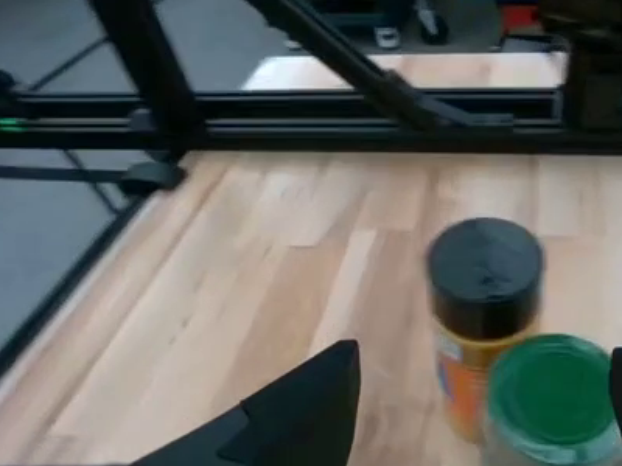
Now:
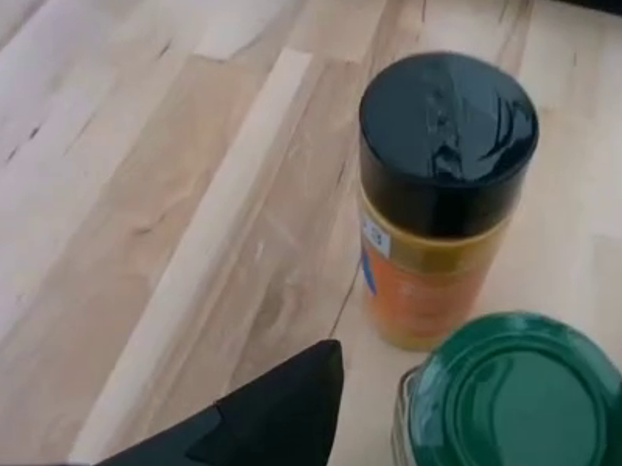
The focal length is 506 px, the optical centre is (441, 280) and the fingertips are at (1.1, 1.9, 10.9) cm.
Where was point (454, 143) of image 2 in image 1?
[493, 275]
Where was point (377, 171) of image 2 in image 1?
[443, 302]
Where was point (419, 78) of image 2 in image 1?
[463, 238]
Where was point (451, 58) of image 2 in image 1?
[482, 221]
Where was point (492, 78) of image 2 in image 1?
[511, 229]
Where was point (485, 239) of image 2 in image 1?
[526, 336]
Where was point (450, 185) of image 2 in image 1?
[492, 301]
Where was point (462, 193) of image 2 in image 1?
[502, 305]
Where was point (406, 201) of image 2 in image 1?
[464, 317]
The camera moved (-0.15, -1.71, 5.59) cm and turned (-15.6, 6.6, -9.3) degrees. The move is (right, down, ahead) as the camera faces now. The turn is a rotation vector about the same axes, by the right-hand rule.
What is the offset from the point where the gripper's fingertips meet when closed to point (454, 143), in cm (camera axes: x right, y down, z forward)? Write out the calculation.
Same point in image 1: (493, 275)
Lens distortion: small
Without the rotation = (493, 275) rotated by (15.6, -6.6, 9.3) degrees = (447, 138)
Parallax in x = 447 - 454 = -7 px, too small to triangulate
Depth by eye ≈ 11.8 cm
Right of the camera = (x - centre x) × depth / focal length = (454 - 441) × 11.8 / 506 = 0.3 cm
Down from the camera = (y - centre y) × depth / focal length = (143 - 280) × 11.8 / 506 = -3.2 cm
Offset = (right, down, depth) - fingertips = (0.3, -3.2, 11.8) - (1.1, 1.9, 10.9) = (-0.8, -5.1, 0.9) cm
Between the fingers? no
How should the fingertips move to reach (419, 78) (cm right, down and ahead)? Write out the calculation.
Same point in image 1: (463, 238)
Lens distortion: small
Without the rotation = (463, 238) rotated by (15.6, -6.6, 9.3) degrees = (423, 92)
Parallax in y = 92 - 78 = 14 px
Pixels from centre = 92 - 280 = -188 px
Depth = (focal length × move down - pixels from centre × move ahead) / parallax = (506 × (-1.71) - (-188) × 5.59) / 14 = (-865.26 - (-1050.92)) / 14 = 185.66 / 14 = 13.3 cm
Right of the camera = (x - centre x) × depth / focal length = (419 - 441) × 13.3 / 506 = -0.6 cm
Down from the camera = (y - centre y) × depth / focal length = (78 - 280) × 13.3 / 506 = -5.3 cm
Offset = (right, down, depth) - fingertips = (-0.6, -5.3, 13.3) - (1.1, 1.9, 10.9) = (-1.7, -7.2, 2.4) cm
Between the fingers? no
